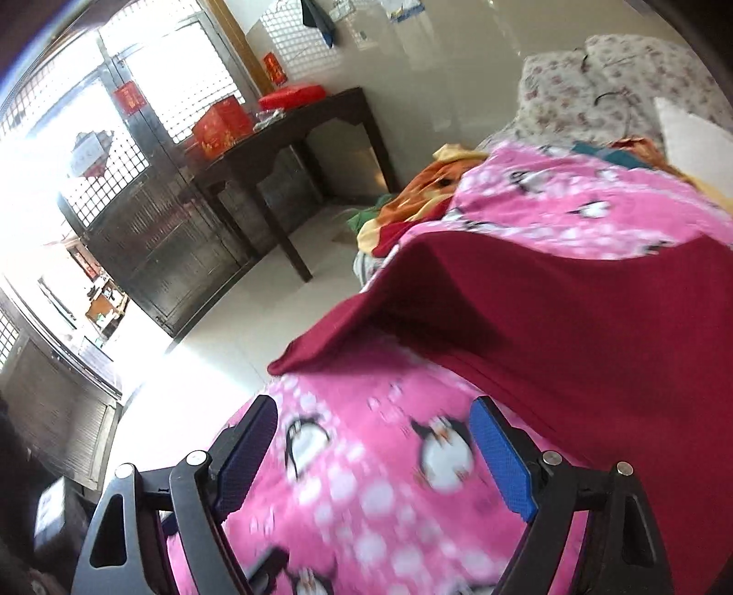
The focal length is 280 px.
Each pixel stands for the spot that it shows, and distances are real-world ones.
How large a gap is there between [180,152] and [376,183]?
1.382m

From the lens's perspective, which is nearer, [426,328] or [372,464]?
[372,464]

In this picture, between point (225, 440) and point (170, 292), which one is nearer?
point (225, 440)

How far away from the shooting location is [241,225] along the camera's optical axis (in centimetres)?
182.8

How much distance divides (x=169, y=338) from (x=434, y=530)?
7.658 feet

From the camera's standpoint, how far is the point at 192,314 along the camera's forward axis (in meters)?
1.865

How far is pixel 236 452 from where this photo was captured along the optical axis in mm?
72

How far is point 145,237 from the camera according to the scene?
55.85 inches

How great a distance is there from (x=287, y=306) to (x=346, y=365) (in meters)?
1.233

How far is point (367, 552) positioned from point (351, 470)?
0.187 ft

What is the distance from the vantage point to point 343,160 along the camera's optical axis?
1748 millimetres

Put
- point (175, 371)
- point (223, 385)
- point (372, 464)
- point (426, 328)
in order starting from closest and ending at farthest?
1. point (372, 464)
2. point (426, 328)
3. point (223, 385)
4. point (175, 371)

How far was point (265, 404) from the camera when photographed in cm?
9.9

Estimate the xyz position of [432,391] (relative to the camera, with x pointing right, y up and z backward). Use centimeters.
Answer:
(4.3, -4.6, -18.4)

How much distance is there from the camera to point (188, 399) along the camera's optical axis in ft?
4.221

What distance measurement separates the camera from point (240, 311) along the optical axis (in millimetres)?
1595

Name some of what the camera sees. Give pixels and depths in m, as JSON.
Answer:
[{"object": "dark red garment", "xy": [572, 338], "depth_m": 0.125}]

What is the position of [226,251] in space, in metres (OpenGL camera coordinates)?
(-1.060, 0.536, -1.883)
